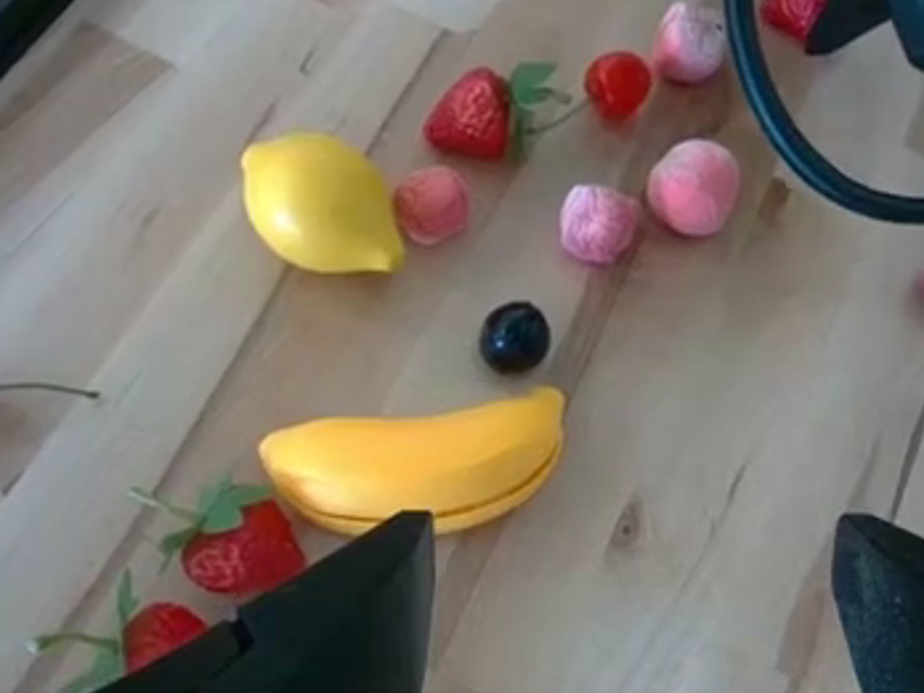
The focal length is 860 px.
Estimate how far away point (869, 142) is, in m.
0.352
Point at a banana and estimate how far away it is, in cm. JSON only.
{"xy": [460, 465], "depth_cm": 25.5}
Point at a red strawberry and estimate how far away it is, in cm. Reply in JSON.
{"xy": [792, 6], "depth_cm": 35.0}
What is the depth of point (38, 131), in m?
0.307
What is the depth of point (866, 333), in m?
0.322
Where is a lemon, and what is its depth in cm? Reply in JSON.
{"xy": [319, 200], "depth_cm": 27.3}
